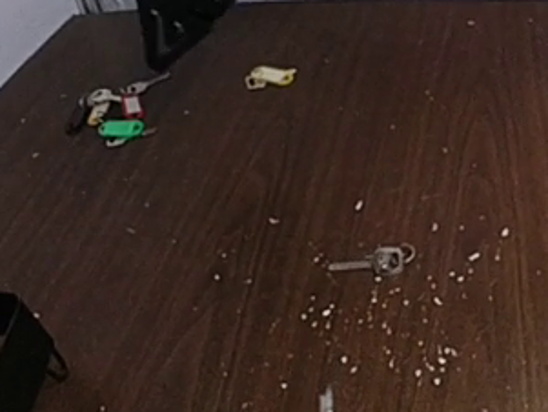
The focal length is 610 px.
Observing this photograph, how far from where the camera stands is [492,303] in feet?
1.270

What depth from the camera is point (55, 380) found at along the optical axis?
41.1cm

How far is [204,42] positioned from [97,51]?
0.514 feet

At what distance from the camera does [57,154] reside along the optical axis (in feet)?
2.026

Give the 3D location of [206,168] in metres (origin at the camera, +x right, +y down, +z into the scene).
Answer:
(-0.061, -0.033, 0.552)

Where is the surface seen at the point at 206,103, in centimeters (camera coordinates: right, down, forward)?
(-7.1, -10.6, 62.9)

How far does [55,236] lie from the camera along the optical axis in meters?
0.525

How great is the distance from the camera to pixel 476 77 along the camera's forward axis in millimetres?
571

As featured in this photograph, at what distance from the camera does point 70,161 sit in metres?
0.603

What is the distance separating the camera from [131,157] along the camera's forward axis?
0.587 metres

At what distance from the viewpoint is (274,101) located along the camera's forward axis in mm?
609

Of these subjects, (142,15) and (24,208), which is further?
(24,208)

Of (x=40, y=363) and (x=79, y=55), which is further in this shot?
(x=79, y=55)

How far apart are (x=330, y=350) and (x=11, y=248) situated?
0.310 m

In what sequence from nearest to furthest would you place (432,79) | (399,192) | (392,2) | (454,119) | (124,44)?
(399,192) → (454,119) → (432,79) → (392,2) → (124,44)

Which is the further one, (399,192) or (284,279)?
(399,192)

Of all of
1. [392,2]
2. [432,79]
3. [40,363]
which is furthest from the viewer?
[392,2]

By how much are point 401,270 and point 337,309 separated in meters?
0.054

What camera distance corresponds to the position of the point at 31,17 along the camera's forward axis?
0.819 metres

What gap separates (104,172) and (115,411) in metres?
0.262

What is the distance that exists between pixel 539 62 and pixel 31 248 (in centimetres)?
52.2

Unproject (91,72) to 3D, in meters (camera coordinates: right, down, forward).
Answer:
(-0.231, -0.164, 0.735)

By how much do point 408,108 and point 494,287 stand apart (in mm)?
219
